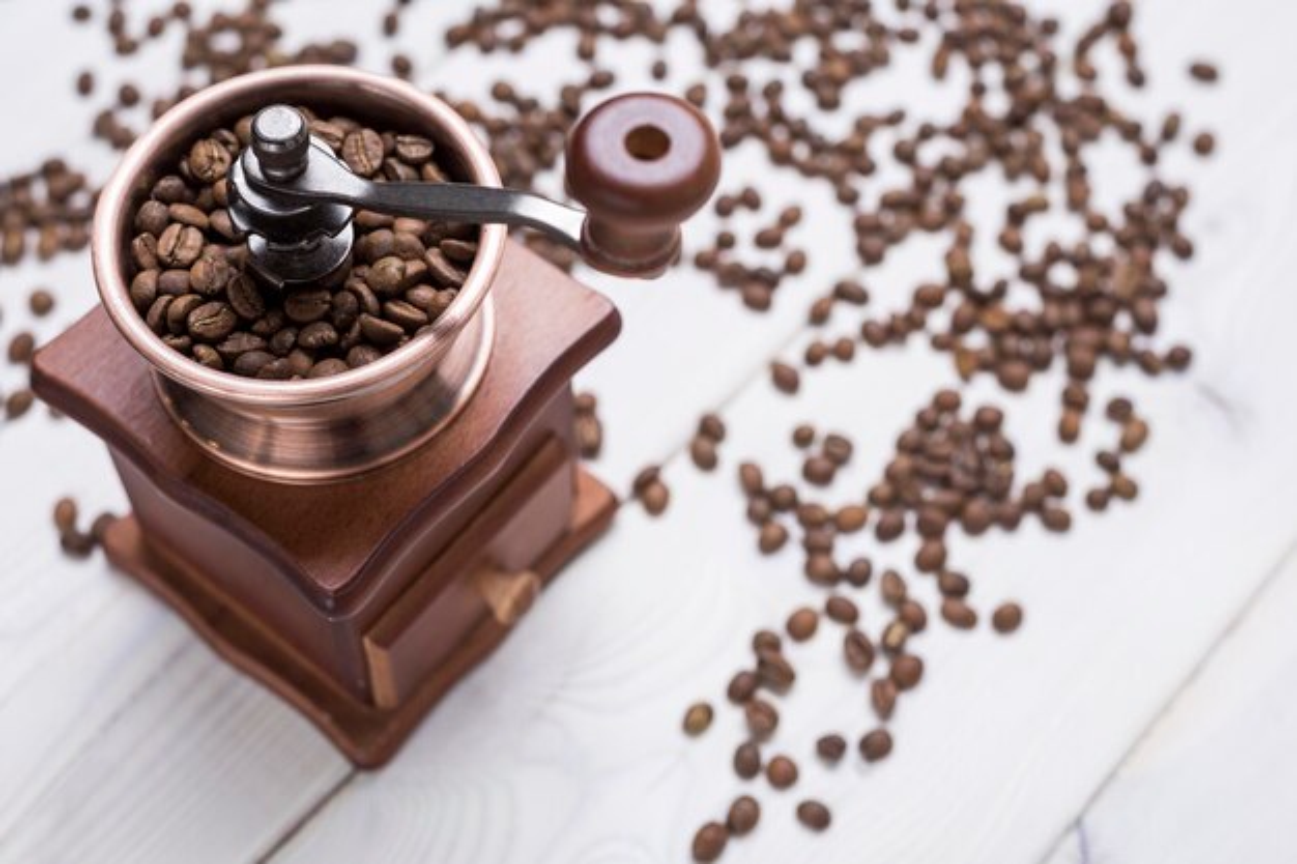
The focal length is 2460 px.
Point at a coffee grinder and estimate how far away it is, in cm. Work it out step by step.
Pixel: (394, 440)
Endpoints: (233, 657), (618, 98)
Size in the image = sqrt((618 - 233)^2 + (657 - 98)^2) = 679 px
Physical size: about 16.3 cm
Distance = focal length * physical size / size in the image = 2460 * 16.3 / 679 = 59.1 cm
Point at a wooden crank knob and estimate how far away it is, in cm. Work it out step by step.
Pixel: (641, 179)
Endpoints: (618, 274), (659, 94)
Size in the image = sqrt((659 - 618)^2 + (274 - 94)^2) = 185 px
Physical size: about 3.9 cm
Distance = focal length * physical size / size in the image = 2460 * 3.9 / 185 = 51.9 cm
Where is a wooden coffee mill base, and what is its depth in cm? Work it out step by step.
Pixel: (361, 539)
Endpoints: (108, 556), (601, 485)
Size in the image = sqrt((601 - 108)^2 + (556 - 485)^2) = 498 px
Physical size: about 12.6 cm
Distance = focal length * physical size / size in the image = 2460 * 12.6 / 498 = 62.2 cm
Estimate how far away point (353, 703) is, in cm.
67.0
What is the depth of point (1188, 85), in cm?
80.1
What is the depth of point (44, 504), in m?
0.70
